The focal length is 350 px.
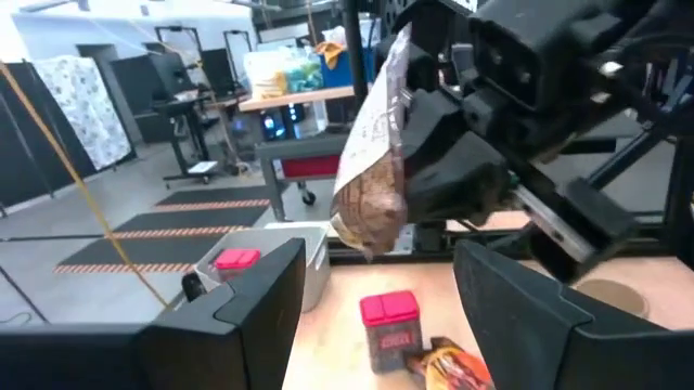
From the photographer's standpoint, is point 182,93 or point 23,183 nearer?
point 182,93

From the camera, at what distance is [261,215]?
3.022 metres

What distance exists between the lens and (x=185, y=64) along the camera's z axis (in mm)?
4004

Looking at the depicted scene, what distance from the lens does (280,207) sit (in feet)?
8.436

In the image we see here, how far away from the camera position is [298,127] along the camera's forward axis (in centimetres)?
246.1

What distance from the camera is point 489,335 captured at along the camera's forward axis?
0.286 ft

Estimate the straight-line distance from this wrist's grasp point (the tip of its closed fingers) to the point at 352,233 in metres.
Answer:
0.050

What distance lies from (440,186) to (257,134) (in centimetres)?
236.8

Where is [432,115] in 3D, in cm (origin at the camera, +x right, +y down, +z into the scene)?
(4.6, -4.7, 19.8)

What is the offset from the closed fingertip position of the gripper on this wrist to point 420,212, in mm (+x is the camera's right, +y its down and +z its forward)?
(29, -11, 84)

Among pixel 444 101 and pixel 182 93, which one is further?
pixel 182 93

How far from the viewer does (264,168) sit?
242.0 cm

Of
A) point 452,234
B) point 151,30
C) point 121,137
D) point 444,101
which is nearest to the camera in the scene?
point 444,101

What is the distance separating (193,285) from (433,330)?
0.418 meters

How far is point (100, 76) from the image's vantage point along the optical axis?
524.2cm

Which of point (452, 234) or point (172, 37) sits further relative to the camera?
point (172, 37)

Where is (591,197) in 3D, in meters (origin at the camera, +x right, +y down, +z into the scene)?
(0.108, 0.000, 0.155)

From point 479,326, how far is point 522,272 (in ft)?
0.072

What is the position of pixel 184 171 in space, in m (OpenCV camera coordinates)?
(-1.979, -0.320, 4.202)

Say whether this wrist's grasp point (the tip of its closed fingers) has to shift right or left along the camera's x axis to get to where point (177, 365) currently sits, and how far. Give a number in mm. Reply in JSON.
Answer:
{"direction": "left", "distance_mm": 31}

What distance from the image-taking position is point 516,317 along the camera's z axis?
75 millimetres

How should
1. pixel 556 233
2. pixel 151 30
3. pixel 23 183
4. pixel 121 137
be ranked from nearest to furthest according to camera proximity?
pixel 556 233 → pixel 23 183 → pixel 151 30 → pixel 121 137

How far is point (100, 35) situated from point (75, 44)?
404 millimetres

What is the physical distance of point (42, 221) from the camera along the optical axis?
12.615ft

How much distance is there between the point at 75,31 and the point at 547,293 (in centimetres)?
671.5

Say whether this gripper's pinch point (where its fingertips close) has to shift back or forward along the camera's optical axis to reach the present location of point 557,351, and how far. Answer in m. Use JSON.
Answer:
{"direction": "back", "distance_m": 0.047}

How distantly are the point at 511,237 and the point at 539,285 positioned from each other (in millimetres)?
552
